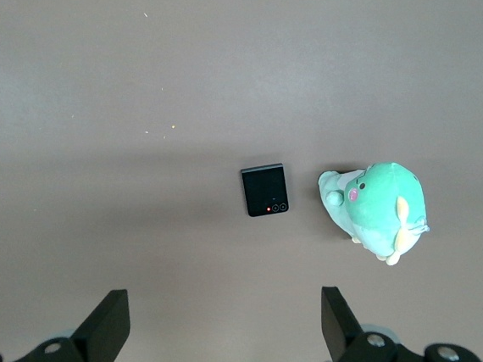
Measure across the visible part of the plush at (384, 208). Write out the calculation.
Real span ≈ 13.7 cm
Edges: (348, 172), (417, 241)
Apparent span = √((417 − 348)² + (241 − 172)²) = 98 px
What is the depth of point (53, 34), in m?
0.515
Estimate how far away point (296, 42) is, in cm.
51.9
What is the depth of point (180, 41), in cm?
51.8
